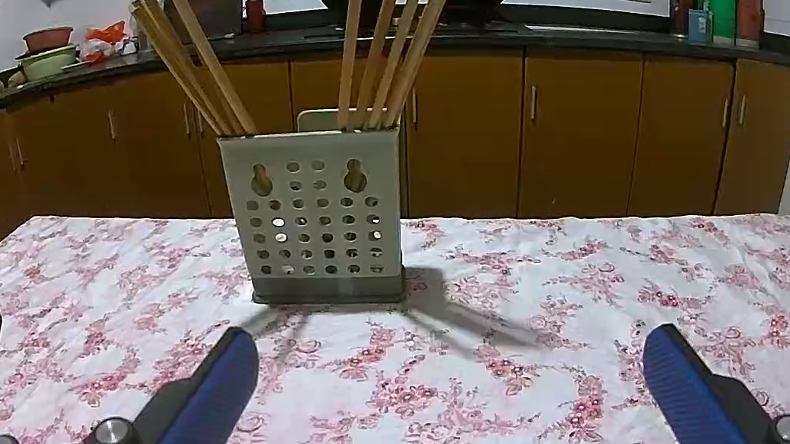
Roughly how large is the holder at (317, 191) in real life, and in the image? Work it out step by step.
Physical size ≈ 15.9 cm
Opposite edges: (308, 111), (313, 302)
Size in the image = √((313 - 308)² + (302 - 111)²) = 191 px
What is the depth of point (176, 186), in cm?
158.5
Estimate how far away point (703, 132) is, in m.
1.553
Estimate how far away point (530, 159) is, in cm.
159.0
